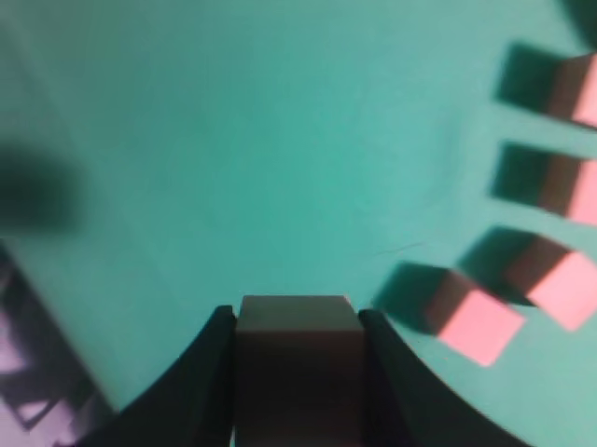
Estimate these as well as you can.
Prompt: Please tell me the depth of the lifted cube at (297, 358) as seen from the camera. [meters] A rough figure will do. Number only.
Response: 0.10

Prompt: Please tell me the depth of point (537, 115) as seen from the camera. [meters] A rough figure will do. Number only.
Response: 0.23

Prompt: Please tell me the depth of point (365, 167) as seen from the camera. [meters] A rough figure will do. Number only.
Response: 0.23

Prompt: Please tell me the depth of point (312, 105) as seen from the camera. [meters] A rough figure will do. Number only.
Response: 0.23

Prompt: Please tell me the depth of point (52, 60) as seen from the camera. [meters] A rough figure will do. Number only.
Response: 0.22

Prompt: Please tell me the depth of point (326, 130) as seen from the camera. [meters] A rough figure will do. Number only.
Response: 0.23

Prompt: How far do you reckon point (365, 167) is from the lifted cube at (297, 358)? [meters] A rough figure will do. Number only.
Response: 0.14

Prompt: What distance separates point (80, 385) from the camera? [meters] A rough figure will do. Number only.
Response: 0.26

